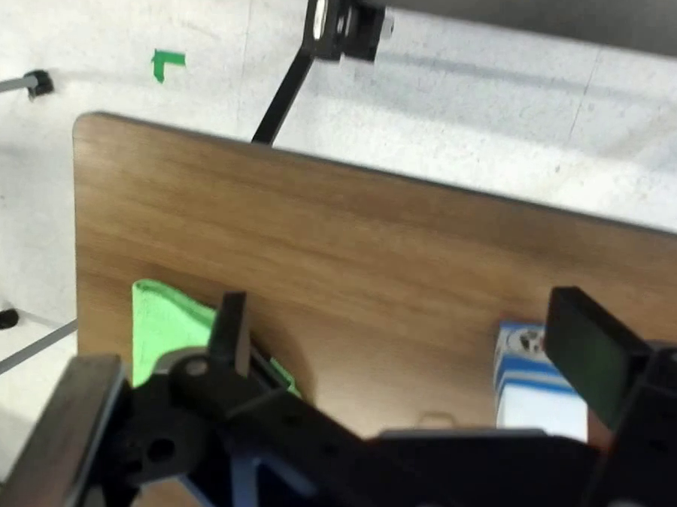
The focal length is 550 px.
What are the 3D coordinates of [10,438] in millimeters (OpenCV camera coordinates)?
(-1219, 688, 1990)

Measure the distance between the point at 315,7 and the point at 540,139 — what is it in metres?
0.87

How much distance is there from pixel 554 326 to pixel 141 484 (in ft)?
0.38

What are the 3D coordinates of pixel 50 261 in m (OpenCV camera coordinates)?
(-0.792, 0.023, 1.473)

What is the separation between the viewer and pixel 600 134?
1045mm

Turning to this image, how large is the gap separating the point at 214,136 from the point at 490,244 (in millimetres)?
207

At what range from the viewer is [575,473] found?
0.291ft

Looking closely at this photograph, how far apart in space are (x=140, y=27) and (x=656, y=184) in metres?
1.07

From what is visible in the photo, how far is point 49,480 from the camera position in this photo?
0.08 meters

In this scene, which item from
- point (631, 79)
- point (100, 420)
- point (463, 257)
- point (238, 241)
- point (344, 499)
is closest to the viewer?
point (344, 499)

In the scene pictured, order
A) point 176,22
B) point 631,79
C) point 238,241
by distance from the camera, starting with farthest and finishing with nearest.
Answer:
point 176,22 → point 631,79 → point 238,241

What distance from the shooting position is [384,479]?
75 millimetres

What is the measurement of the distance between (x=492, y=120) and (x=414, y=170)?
175 mm

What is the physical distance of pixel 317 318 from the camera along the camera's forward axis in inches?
16.23

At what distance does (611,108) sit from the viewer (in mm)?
1026

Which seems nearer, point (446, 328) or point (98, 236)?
point (446, 328)

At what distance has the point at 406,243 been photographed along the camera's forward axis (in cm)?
37.3

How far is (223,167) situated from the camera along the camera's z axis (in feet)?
1.29

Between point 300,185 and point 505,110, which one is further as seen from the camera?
point 505,110

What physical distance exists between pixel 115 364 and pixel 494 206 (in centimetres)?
28.5

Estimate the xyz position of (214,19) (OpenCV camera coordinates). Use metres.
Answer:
(-0.252, -0.479, 1.109)

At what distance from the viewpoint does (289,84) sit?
964 millimetres
